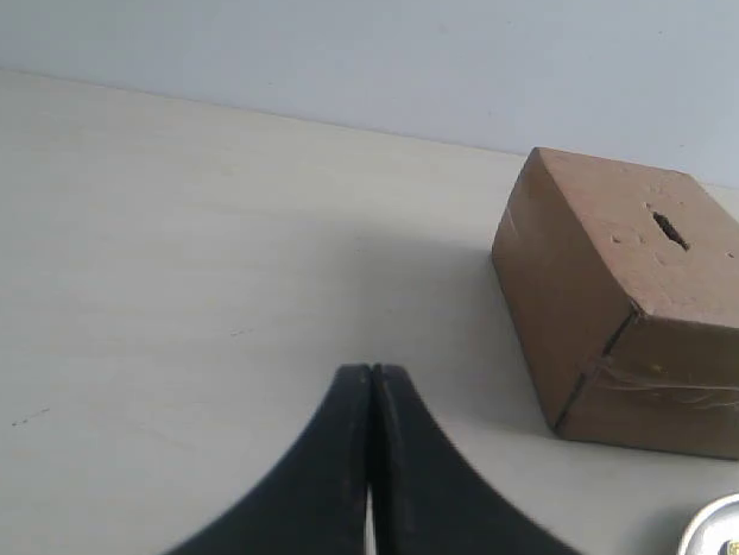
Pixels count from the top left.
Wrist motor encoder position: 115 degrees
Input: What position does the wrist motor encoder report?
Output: 115 degrees
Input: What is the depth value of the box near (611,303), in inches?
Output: 12.4 inches
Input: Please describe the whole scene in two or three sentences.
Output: A light-coloured, largely bare surface with a few faint dark marks extends towards a pale background. A brown box with a dark slot-like mark on its top stands on the right, and part of a rounded white object is visible in the lower right corner. The dark, tapering gripper appears at the bottom centre.
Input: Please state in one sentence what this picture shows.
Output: The picture shows a pale, mostly empty surface with a brown box on the right, viewed from behind a dark gripper.
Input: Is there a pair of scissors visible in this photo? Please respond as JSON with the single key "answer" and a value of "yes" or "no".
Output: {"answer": "no"}
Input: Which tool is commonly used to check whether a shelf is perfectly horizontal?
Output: A spirit level
